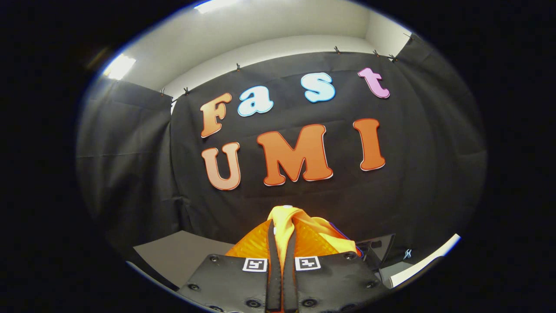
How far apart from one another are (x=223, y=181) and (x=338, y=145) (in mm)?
739

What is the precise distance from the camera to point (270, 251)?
7.8cm

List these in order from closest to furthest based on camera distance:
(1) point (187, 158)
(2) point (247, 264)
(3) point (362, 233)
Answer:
(2) point (247, 264)
(3) point (362, 233)
(1) point (187, 158)

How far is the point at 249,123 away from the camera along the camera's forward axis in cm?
83.7

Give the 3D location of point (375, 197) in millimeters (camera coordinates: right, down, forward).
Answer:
(524, 222, 647)

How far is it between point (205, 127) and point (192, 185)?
1.738 ft

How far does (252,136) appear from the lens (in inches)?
32.39

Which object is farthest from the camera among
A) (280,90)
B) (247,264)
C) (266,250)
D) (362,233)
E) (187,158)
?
(187,158)

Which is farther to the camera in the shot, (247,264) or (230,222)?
(230,222)

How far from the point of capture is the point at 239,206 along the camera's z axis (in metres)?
0.846

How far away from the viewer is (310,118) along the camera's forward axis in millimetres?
738

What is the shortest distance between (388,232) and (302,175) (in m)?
0.757

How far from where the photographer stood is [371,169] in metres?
0.657

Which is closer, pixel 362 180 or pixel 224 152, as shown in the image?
pixel 362 180

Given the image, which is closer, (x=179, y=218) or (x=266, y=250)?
(x=266, y=250)

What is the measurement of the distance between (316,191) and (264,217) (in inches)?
14.33

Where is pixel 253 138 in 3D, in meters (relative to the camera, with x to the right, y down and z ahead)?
(-0.169, -0.160, 0.821)

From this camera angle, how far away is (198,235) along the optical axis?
0.906 metres

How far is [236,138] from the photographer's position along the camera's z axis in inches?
33.55

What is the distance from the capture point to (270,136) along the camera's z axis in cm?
78.6

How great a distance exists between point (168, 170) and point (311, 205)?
1080 mm

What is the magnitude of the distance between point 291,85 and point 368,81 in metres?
0.529

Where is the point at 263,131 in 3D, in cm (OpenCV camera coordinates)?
(-10.3, -20.9, 80.6)
